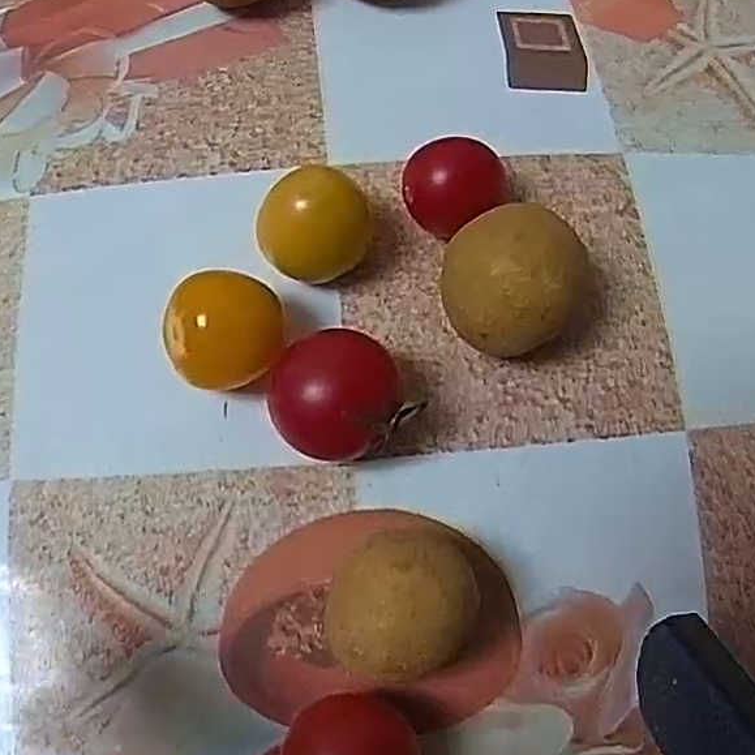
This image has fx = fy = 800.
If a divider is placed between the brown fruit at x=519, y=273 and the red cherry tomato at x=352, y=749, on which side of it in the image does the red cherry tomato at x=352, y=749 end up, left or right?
left
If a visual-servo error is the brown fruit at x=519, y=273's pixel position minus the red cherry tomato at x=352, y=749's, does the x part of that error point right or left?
right
